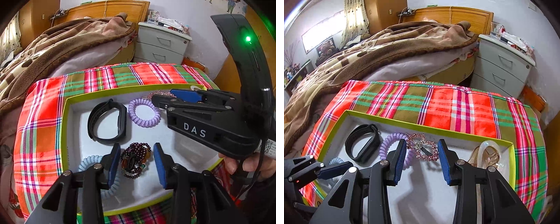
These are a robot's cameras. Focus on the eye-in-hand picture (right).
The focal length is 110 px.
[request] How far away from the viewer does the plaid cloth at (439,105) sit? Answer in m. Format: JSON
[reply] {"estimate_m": 0.184}
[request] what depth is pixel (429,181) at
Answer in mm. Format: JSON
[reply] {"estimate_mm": 114}
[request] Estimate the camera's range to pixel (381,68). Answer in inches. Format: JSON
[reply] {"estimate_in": 14.2}
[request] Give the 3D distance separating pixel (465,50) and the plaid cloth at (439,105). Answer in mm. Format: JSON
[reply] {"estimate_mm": 583}
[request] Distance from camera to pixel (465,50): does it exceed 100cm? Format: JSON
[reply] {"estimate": false}
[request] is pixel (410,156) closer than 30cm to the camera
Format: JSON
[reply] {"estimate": true}
